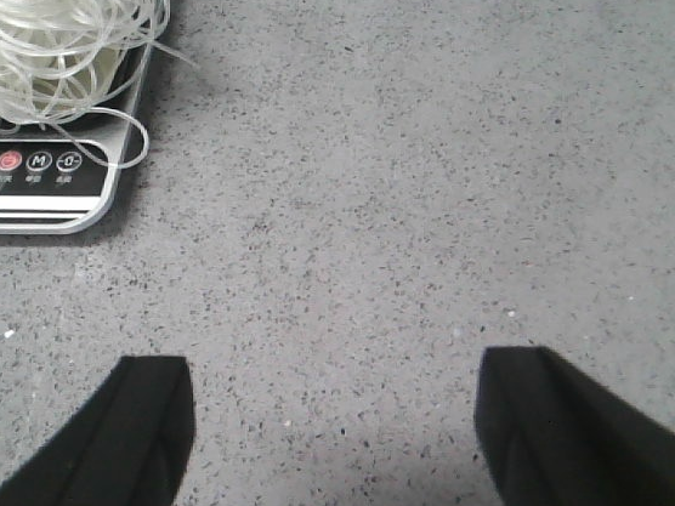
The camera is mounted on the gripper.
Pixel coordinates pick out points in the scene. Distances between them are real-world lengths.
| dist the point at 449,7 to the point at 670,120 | 144 mm |
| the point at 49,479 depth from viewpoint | 74 mm |
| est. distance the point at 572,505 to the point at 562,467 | 7 mm |
